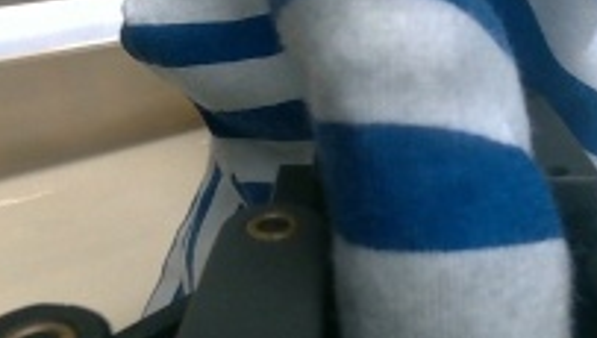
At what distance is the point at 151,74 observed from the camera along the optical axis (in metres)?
0.28

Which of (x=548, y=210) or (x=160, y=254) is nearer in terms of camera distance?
(x=548, y=210)

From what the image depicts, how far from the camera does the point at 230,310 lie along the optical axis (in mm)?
68

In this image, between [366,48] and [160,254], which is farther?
[160,254]

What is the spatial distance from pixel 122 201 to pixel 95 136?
33mm

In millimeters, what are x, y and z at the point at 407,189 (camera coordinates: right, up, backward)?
(11, -2, -66)

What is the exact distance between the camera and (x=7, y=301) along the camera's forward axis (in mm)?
242

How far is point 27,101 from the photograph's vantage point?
263mm

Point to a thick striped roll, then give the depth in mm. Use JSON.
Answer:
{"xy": [451, 268], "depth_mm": 64}

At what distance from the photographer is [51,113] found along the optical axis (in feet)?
0.89

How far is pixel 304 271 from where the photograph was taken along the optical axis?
73mm

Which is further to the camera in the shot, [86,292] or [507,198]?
[86,292]

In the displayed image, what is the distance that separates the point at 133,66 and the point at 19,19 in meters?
0.09

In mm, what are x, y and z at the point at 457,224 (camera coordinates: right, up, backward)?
(17, -6, -65)

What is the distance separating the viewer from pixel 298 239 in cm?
7.9

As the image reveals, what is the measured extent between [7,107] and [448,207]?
0.768ft

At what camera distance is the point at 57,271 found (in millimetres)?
252

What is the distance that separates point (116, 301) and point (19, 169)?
0.07 m
